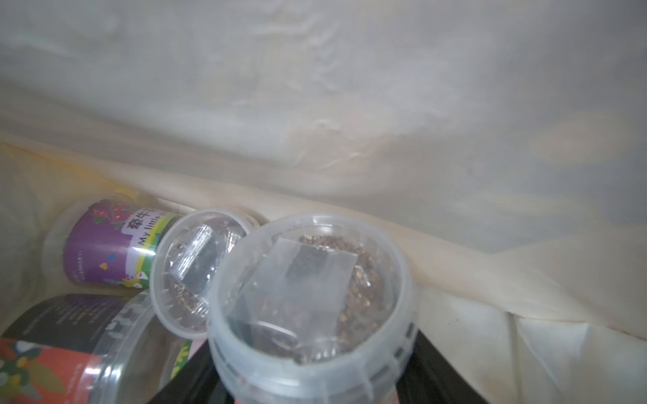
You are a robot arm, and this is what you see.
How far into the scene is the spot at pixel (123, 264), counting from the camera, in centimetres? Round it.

The depth is 14 cm.

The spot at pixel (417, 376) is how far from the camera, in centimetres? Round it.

7 cm from the camera.

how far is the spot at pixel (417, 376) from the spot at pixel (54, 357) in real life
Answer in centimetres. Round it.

That's roughly 16 cm.

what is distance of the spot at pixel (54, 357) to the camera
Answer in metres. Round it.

I'd say 0.11 m.

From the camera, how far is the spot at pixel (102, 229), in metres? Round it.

It's 0.14 m away.

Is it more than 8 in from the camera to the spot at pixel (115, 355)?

nope

